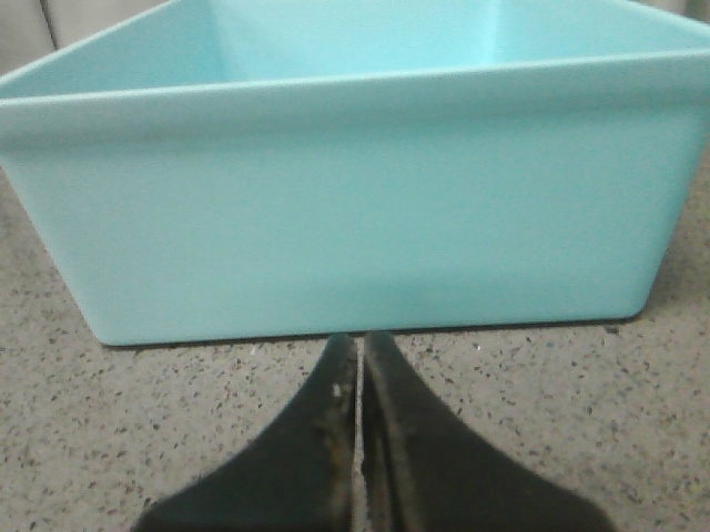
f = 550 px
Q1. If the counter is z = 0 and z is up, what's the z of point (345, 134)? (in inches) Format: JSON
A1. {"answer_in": 3.5}

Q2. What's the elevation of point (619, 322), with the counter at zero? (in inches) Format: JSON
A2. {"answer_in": 0.0}

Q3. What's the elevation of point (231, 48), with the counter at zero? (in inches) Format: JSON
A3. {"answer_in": 2.1}

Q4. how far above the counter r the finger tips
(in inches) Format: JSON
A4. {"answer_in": 2.3}

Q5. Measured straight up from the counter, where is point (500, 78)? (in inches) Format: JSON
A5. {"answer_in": 4.0}

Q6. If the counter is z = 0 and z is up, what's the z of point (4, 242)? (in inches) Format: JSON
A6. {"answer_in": 0.0}

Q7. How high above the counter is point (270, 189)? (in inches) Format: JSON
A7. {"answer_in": 2.8}

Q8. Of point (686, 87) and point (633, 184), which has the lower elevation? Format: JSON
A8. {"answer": "point (633, 184)"}

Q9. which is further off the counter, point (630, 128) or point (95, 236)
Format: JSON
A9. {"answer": "point (630, 128)"}

